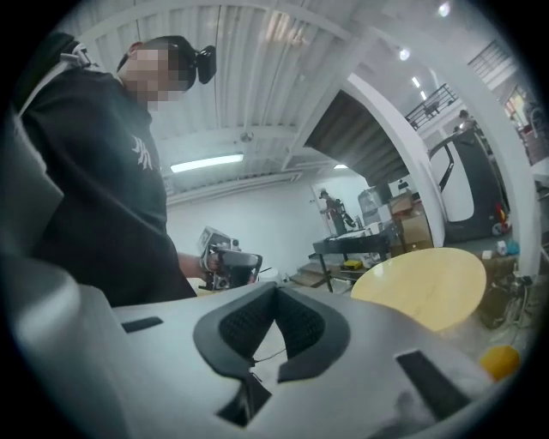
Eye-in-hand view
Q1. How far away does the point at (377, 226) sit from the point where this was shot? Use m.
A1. 0.9 m

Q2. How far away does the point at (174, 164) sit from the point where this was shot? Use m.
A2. 1.7 m

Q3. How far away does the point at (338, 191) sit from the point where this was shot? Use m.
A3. 4.1 m

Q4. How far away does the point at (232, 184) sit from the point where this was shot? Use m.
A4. 2.9 m

